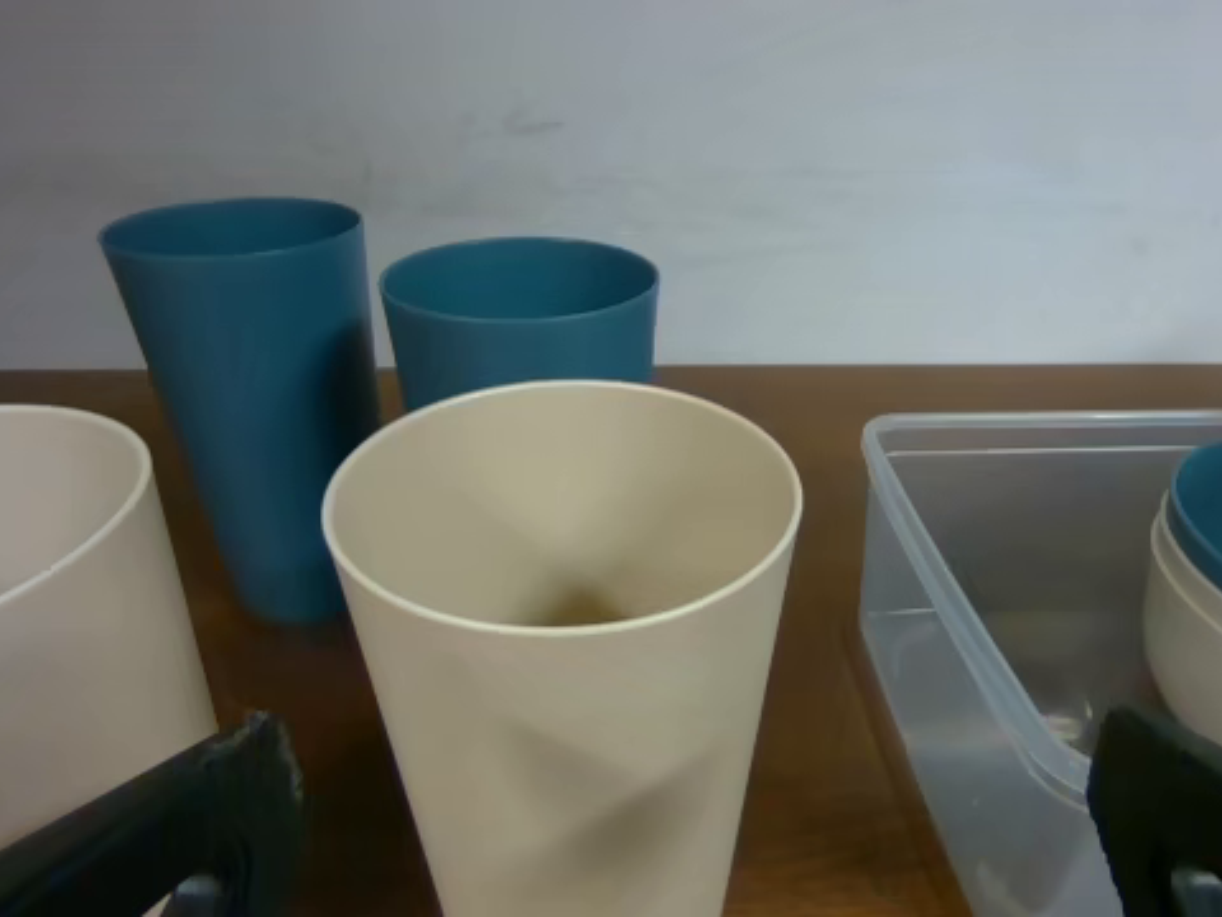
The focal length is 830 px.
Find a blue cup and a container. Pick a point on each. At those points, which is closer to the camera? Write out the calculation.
Blue cup: at (240, 276), depth ≈ 27.9 cm
Container: at (1017, 495), depth ≈ 35.8 cm
Compare the depths: 27.9 < 35.8
Closer: blue cup
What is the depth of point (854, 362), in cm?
66.8
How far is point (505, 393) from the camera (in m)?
0.19
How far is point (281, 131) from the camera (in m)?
0.54
